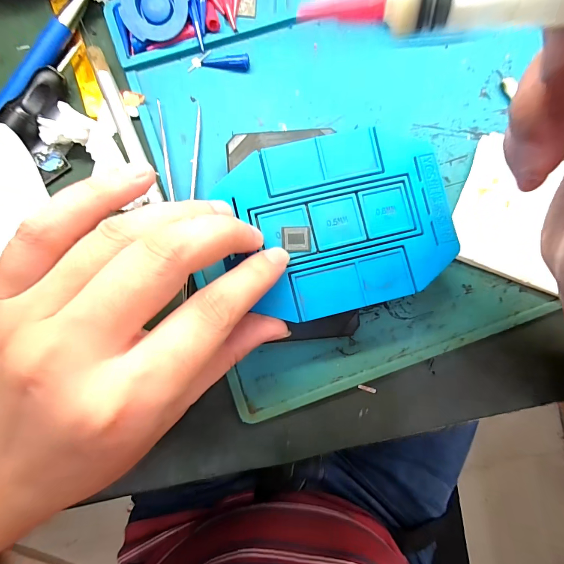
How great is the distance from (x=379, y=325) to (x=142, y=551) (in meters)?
0.378

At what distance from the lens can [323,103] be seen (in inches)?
7.00

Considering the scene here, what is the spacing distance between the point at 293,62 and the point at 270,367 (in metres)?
0.175

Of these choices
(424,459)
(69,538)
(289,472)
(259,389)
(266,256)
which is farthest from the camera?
(69,538)

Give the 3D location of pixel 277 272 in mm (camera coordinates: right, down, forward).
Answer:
(-2, -4, 134)

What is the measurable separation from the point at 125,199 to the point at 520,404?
226 mm

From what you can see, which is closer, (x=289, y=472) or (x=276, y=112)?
(x=276, y=112)

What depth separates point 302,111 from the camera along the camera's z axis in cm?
17.7

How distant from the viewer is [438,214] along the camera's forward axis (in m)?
0.155

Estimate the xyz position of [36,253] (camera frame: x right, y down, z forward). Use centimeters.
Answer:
(-7.9, -0.9, 9.8)

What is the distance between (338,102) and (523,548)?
122.4cm

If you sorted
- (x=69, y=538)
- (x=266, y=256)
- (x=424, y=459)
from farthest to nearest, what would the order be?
(x=69, y=538), (x=424, y=459), (x=266, y=256)

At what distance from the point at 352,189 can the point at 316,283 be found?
51mm

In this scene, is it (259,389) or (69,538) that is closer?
(259,389)

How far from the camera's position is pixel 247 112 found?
175mm

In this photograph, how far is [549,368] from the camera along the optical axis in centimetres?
17.2

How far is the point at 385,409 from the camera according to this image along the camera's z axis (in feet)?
0.561

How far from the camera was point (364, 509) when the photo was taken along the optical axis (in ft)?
1.179

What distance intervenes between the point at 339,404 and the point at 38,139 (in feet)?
0.721

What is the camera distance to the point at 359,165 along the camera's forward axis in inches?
6.00

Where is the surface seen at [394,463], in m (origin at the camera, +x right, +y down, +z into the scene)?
(0.146, 0.237, 0.397)

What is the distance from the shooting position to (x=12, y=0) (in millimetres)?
172
